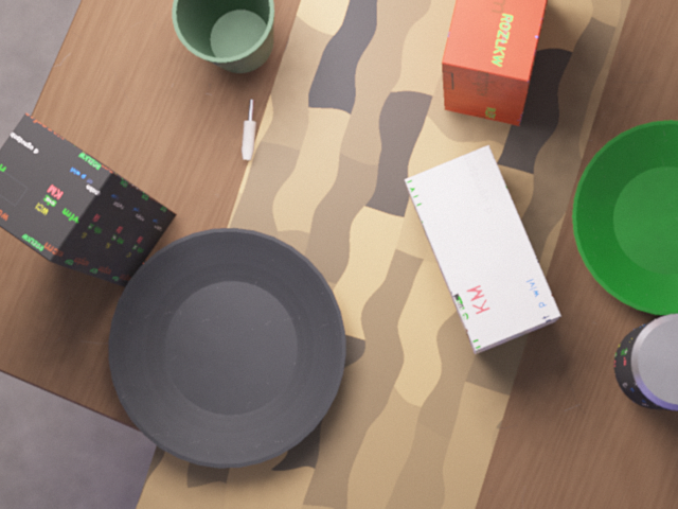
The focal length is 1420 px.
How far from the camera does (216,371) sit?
1109 mm

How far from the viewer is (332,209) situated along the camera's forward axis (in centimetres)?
111.8

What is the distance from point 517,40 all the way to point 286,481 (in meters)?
0.385

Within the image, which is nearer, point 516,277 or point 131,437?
point 516,277

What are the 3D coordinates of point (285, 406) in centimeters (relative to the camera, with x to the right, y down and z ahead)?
(-4.1, 11.7, 109.6)

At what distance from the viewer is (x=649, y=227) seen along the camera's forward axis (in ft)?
3.580

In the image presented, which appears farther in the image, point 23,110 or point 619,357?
point 23,110

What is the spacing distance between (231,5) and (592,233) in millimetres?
336

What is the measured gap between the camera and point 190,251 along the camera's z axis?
110.5cm

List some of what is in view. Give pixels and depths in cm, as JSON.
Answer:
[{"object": "plug", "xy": [249, 134], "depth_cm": 112.0}, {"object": "can", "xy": [672, 363], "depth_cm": 96.4}, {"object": "plate", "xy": [672, 217], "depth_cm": 109.1}, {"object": "cup", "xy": [227, 31], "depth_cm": 113.6}]

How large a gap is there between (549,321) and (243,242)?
24.4cm

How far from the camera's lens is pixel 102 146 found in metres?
1.140

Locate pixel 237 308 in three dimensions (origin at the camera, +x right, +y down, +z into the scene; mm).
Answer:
(-79, 42, 1112)

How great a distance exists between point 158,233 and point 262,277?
0.289ft

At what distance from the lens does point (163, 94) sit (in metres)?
1.140

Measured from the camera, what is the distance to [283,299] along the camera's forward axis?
110.8cm

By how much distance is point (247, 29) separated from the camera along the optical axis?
113.5 cm

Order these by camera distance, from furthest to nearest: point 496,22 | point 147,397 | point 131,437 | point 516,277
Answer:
point 131,437, point 147,397, point 516,277, point 496,22
